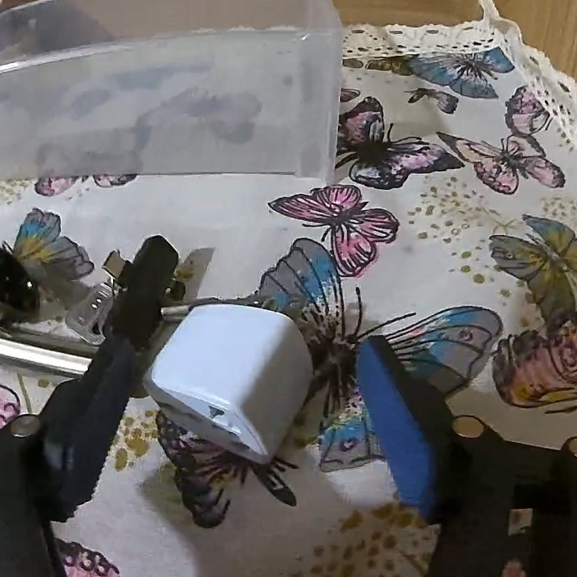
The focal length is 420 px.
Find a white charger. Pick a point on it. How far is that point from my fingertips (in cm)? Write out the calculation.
Where the fingertips would meet: at (248, 356), depth ≈ 12.9 cm
White charger: at (229, 374), depth ≈ 9.6 cm
Ahead = object depth - fingertip depth = 9.6 - 12.9 = -3.3 cm
Right of the fingertips ≈ -0.5 cm
Down from the fingertips ≈ -0.5 cm
Distance = √(ahead² + right² + down²) = √((-3.3)² + (-0.5)² + (-0.5)²) = 3.4 cm
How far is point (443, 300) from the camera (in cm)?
13.6
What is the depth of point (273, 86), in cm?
16.3
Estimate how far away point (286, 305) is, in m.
0.148
